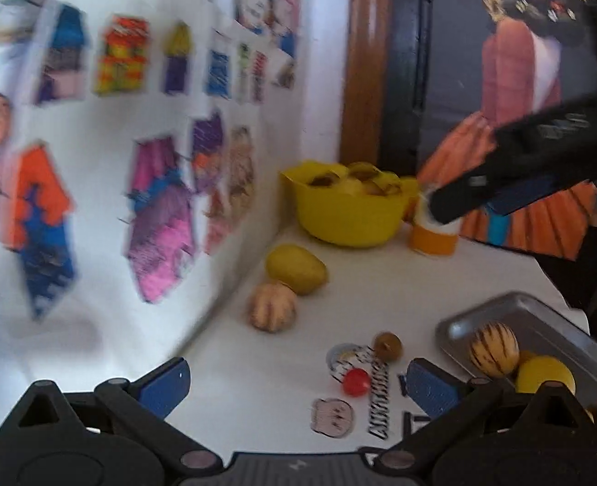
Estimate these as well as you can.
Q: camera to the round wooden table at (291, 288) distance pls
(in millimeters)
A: No round wooden table in this image.
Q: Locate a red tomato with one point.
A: (356, 382)
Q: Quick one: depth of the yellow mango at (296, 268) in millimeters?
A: 375
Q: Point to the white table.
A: (387, 276)
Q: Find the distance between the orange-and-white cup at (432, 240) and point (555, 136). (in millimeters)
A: 409
